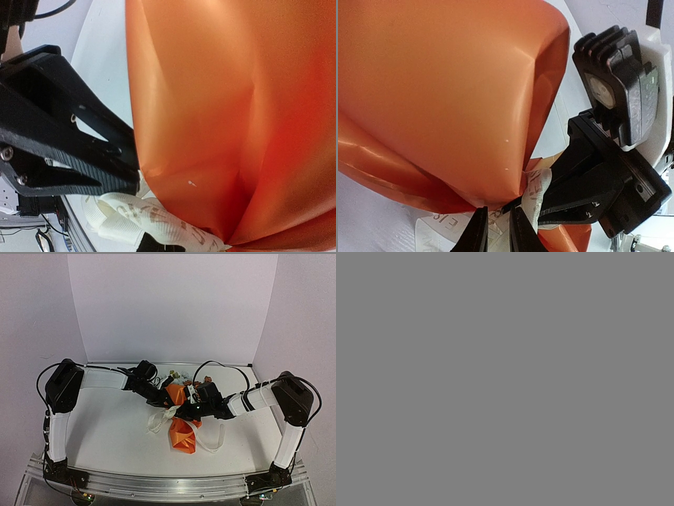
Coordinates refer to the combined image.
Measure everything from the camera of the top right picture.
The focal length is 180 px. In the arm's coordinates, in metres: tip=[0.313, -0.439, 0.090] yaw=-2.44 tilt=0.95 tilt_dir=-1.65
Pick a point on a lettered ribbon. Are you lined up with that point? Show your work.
Lettered ribbon: pixel (537, 191)
Spot straight below the gripper: (475, 203)
Offset right in the picture ≈ 0.018 m
Offset up in the picture ≈ 0.012 m
Picture right, in the arm's axes = (cos(yaw), sin(yaw)) = (cos(-2.44), sin(-2.44)) = (-0.764, -0.645)
Picture up, in the arm's axes = (-sin(yaw), cos(yaw)) = (0.645, -0.764)
Move = offset right · picture right + offset up · picture up = 0.018 · (-0.764, -0.645) + 0.012 · (0.645, -0.764) = (-0.006, -0.021) m
Goal = tip + move = (0.313, -0.439) + (-0.006, -0.021) = (0.307, -0.460) m
Length of the move = √((-0.006)² + (-0.021)²) = 0.022 m
Lined up (within 0.02 m)? 0.022 ≥ 0.02, so no
